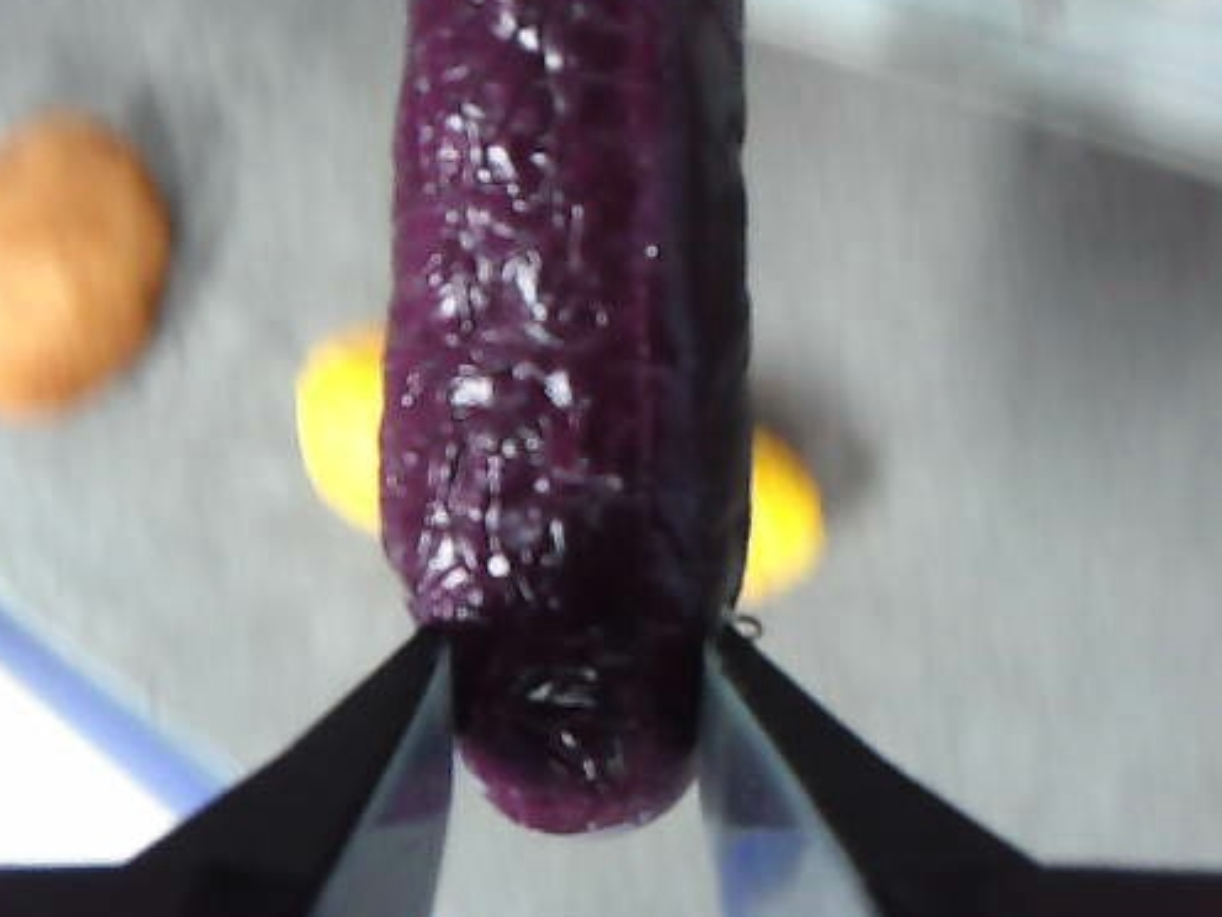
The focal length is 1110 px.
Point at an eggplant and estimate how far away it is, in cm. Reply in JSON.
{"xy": [567, 407], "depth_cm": 11.3}
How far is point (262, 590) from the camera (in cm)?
33.7
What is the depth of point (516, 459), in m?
0.114
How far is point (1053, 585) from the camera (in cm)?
22.7
